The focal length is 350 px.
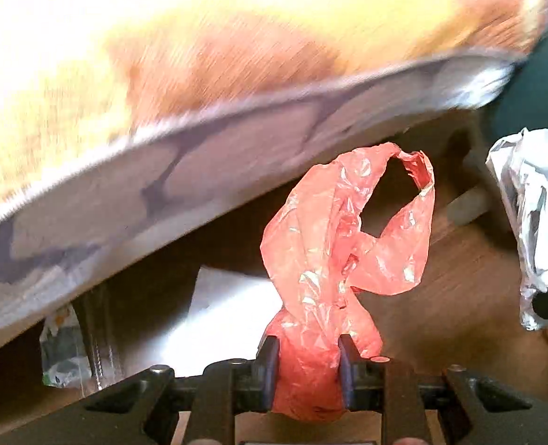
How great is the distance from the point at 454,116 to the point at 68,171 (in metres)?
0.699

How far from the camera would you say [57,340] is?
425 mm

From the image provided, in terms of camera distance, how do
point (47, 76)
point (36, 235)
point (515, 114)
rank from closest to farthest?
point (47, 76) → point (36, 235) → point (515, 114)

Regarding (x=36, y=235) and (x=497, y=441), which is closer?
(x=497, y=441)

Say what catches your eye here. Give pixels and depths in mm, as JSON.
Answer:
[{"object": "crumpled pale grey paper wrapper", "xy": [542, 210], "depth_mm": 148}, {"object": "orange-yellow blanket", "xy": [171, 42], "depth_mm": 150}, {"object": "crumpled red plastic bag", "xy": [340, 248], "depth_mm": 160}]

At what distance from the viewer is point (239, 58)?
170 millimetres

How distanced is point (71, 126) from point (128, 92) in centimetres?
3.3

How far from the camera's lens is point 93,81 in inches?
5.62

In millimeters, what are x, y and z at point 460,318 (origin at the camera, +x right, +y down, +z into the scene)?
(302, 152, 499)

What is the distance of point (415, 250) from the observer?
0.531 ft

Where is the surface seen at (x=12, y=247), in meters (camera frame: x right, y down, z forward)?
(-0.170, 0.010, 0.182)

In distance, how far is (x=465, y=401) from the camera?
6.4cm

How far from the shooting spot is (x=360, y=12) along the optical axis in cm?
18.4

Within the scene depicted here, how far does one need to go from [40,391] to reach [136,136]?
465mm

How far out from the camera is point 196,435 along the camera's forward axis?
6.1cm

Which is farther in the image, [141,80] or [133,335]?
[133,335]

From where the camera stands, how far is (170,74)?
159mm

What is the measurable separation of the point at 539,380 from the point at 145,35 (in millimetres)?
735
